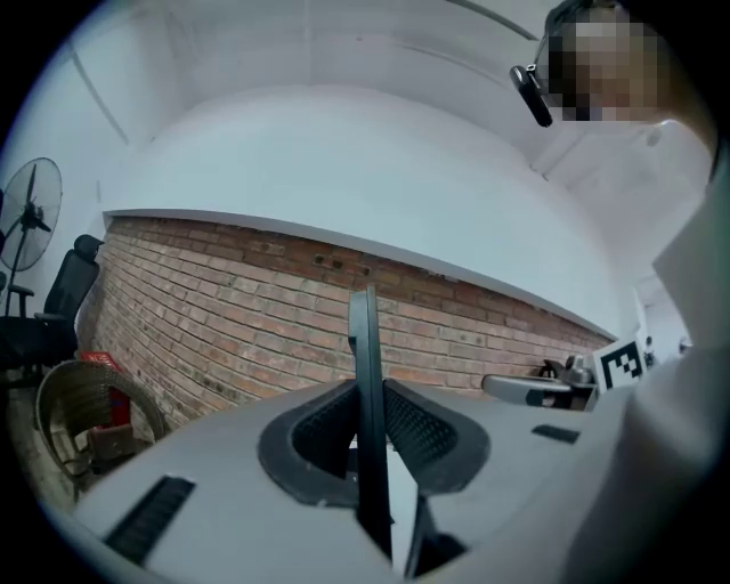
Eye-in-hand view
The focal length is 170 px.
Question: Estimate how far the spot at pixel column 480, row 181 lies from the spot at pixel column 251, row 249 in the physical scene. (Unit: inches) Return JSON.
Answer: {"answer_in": 47.1}

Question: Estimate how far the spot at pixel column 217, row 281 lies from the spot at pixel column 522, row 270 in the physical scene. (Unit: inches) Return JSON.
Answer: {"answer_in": 52.7}

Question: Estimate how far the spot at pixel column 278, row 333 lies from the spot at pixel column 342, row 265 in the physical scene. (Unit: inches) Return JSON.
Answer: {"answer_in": 13.9}

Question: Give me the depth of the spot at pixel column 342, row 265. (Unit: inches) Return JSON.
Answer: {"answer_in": 26.2}

